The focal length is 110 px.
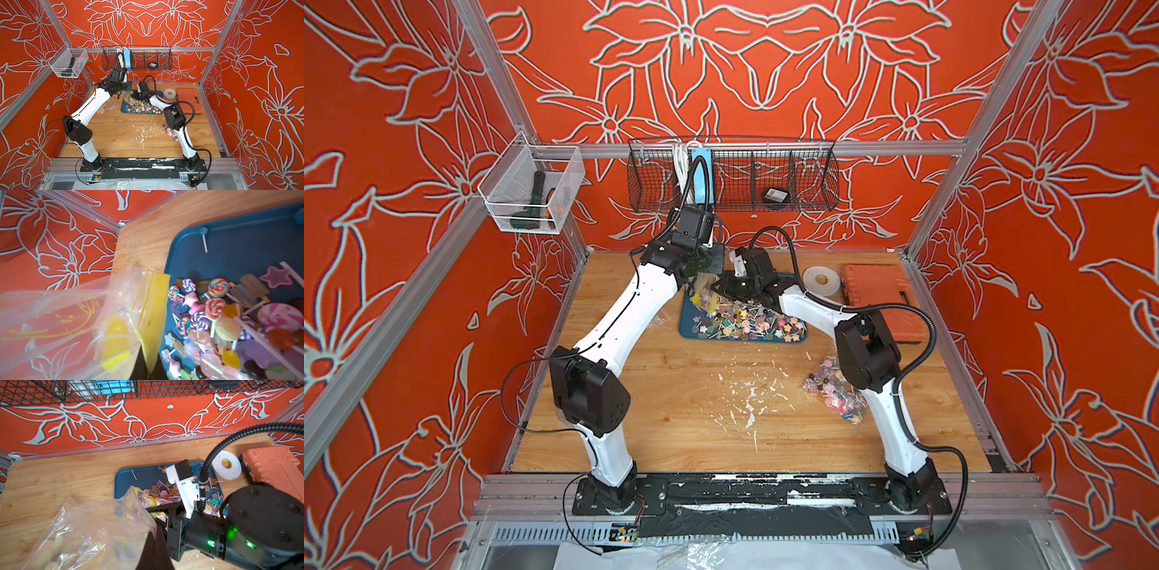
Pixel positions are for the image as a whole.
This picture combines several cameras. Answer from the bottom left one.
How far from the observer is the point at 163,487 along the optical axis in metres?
0.39

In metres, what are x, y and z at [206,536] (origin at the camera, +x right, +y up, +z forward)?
(0.075, -0.086, 0.151)

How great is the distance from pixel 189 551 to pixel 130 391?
0.47 meters

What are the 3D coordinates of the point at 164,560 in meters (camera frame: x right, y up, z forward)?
(0.006, -0.048, 0.061)

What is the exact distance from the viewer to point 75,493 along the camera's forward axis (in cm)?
36.3

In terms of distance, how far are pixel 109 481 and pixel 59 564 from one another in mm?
240

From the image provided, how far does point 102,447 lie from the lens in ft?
1.49

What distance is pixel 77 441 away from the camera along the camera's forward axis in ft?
1.33

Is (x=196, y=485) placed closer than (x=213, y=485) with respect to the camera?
Yes

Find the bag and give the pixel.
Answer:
[98, 528]

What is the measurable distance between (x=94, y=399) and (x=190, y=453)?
1.237 ft

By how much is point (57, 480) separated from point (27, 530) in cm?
15.2

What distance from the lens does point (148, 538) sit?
0.08m

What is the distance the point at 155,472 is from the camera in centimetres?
40.8

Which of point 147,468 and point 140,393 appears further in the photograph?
point 147,468

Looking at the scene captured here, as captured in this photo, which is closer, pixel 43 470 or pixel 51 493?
pixel 51 493

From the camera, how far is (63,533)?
313 millimetres

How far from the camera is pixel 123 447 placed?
1.516 feet

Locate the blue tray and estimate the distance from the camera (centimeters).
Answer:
(125,478), 39.1 centimeters
